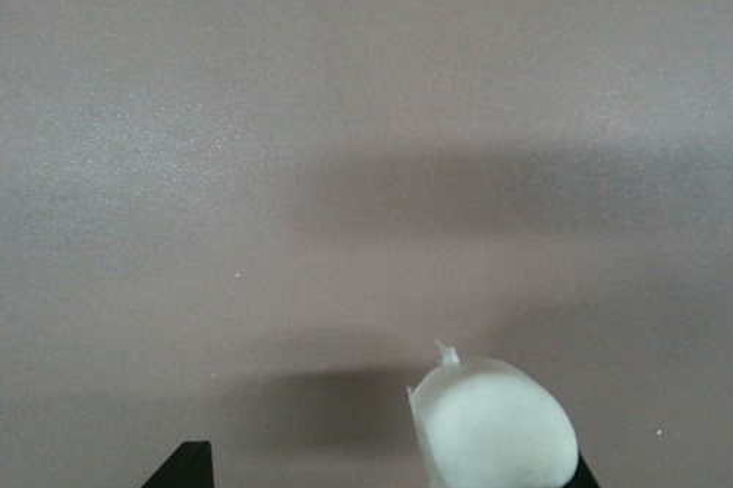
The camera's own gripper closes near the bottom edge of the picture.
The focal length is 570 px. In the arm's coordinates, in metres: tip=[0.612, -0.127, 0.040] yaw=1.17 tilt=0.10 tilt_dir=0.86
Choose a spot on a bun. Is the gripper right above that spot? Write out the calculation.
Bun: pixel (499, 440)
Spot straight below the gripper: (375, 418)
Offset right in the image ≈ 0.027 m
Offset up in the image ≈ 0.024 m, ignoring height (the point only appears below the landing spot because of the viewpoint)
Image right, in the arm's axes = (cos(yaw), sin(yaw)) = (cos(1.17), sin(1.17)) = (0.390, 0.921)
Image up, in the arm's axes = (-sin(yaw), cos(yaw)) = (-0.921, 0.390)
Move = offset right · image right + offset up · image up = 0.027 · (0.390, 0.921) + 0.024 · (-0.921, 0.390) = (-0.012, 0.034) m
Goal = tip + move = (0.612, -0.127) + (-0.012, 0.034) = (0.600, -0.093) m
Length of the move = √((-0.012)² + 0.034²) = 0.036 m
Lined up (within 0.02 m)? 0.036 ≥ 0.02, so no
